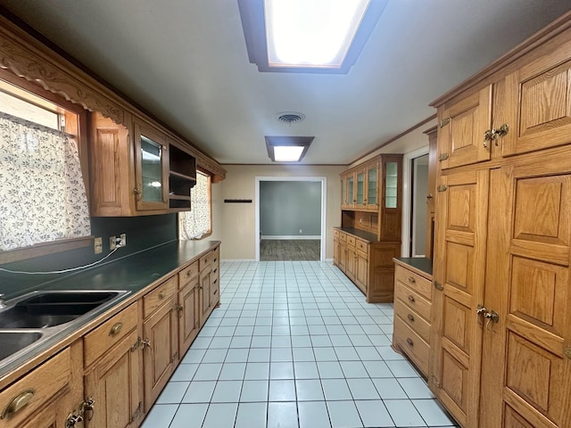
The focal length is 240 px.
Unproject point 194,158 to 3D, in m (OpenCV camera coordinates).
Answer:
(-1.22, -0.75, 3.26)

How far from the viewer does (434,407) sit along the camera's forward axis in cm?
165

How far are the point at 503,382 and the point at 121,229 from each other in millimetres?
2803

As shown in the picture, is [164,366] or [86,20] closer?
[86,20]

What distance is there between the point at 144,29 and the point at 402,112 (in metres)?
2.30

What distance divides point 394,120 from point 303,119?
1.04 m

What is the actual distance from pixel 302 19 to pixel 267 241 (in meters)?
8.44

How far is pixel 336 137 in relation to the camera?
3.45m

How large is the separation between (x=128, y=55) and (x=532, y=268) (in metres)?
2.45

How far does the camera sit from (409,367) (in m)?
2.05

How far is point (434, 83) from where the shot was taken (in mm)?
1884

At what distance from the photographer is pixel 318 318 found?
9.57ft

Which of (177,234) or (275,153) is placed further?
(275,153)

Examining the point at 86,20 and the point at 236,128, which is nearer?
the point at 86,20

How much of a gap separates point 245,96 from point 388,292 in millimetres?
3092

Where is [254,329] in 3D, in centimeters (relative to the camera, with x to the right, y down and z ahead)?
(-34, 127, 266)

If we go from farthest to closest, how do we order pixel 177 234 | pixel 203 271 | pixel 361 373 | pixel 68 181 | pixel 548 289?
pixel 177 234 > pixel 203 271 > pixel 361 373 > pixel 68 181 > pixel 548 289

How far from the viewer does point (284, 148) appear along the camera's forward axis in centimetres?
366

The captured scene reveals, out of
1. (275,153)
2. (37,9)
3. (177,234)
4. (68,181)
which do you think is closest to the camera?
(37,9)

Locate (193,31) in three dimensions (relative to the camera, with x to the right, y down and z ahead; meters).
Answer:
(-0.51, -1.00, 1.33)

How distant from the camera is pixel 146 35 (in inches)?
53.1

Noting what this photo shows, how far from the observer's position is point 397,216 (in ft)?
11.3

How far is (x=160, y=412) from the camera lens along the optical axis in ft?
5.23
